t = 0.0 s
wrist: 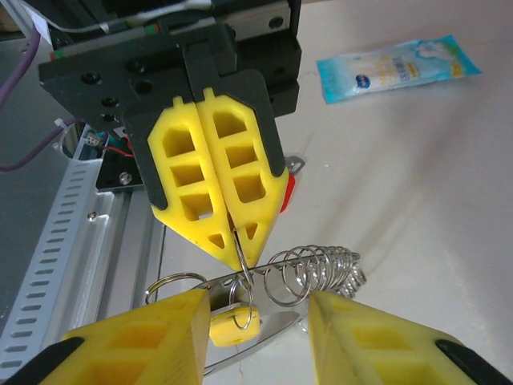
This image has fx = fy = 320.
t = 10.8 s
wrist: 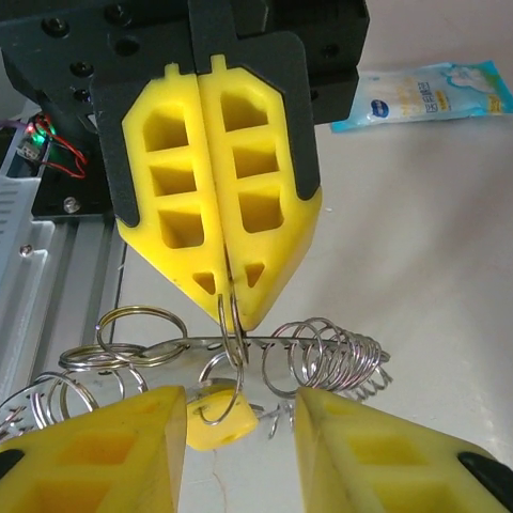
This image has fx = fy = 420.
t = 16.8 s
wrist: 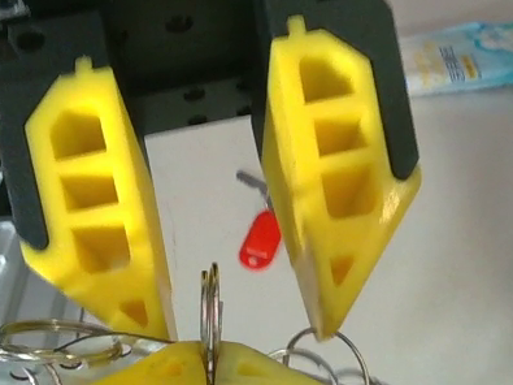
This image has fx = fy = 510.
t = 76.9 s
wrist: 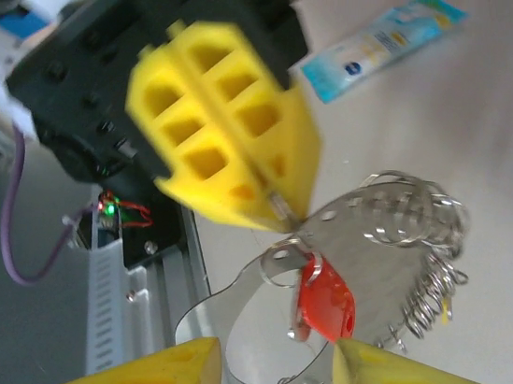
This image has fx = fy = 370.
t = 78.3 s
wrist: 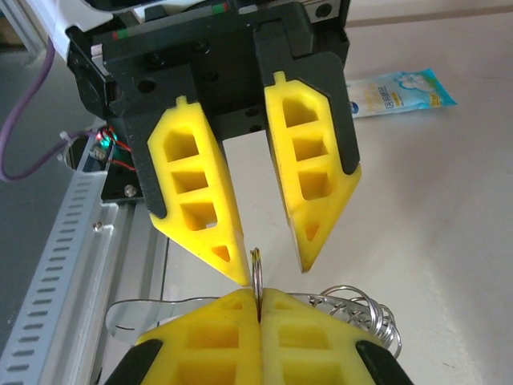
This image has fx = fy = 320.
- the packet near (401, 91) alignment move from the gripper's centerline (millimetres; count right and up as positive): [+190, +5]
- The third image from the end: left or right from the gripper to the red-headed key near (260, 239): right
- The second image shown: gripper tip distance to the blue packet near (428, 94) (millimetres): 406
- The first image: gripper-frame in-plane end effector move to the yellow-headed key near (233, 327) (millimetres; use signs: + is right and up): [-9, -20]
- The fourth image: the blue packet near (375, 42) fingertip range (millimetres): 422
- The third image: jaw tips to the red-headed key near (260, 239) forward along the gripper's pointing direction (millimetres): 211
